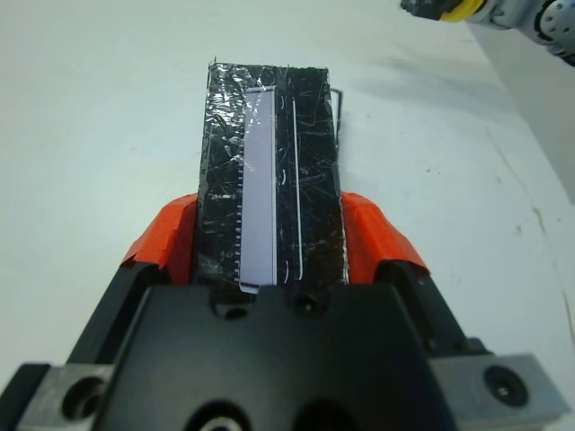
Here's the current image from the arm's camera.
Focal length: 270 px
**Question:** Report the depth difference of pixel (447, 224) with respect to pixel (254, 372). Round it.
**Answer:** about 15 centimeters

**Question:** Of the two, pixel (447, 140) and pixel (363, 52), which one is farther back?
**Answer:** pixel (363, 52)

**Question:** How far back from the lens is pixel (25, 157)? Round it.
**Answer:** about 19 centimeters

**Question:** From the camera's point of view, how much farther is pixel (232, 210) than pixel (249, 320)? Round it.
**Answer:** about 6 centimeters

